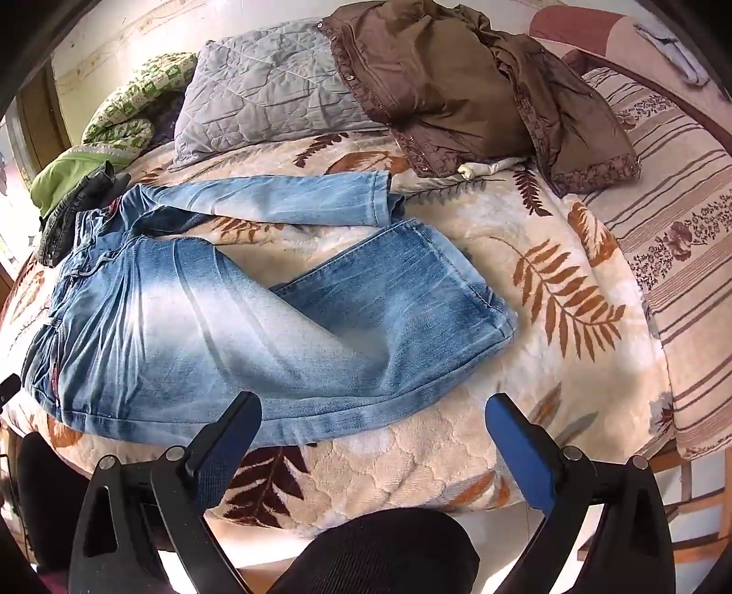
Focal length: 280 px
Query: Tell me the distance from the viewpoint to pixel (472, 509). In inches, please. Answer in JSON.
Result: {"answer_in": 6.5}
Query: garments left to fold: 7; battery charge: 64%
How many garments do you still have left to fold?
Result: You have 7 garments left to fold.
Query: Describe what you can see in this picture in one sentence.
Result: A pair of faded blue jeans lies on a leaf-patterned bedspread in front of two gripper jaws, with a grey quilted pillow and a crumpled brown garment behind it.
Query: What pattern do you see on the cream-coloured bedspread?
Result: Brown, orange and grey leaves
Query: Say the depth of the brown garment @ (458, 91). In inches, please. Answer in JSON.
Result: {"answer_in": 11.9}
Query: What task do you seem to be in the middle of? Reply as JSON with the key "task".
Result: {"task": "folding or straightening a pair of jeans on a bed"}
Query: Not the pixel distance, the real one: how far is the grey quilted pillow @ (256, 91) from the brown garment @ (458, 91), in inches? Answer in JSON.
Result: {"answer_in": 14.0}
Query: Which sits further from the lens, the grey quilted pillow @ (256, 91) or the jeans @ (192, 329)? Answer in JSON.
Result: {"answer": "grey quilted pillow"}
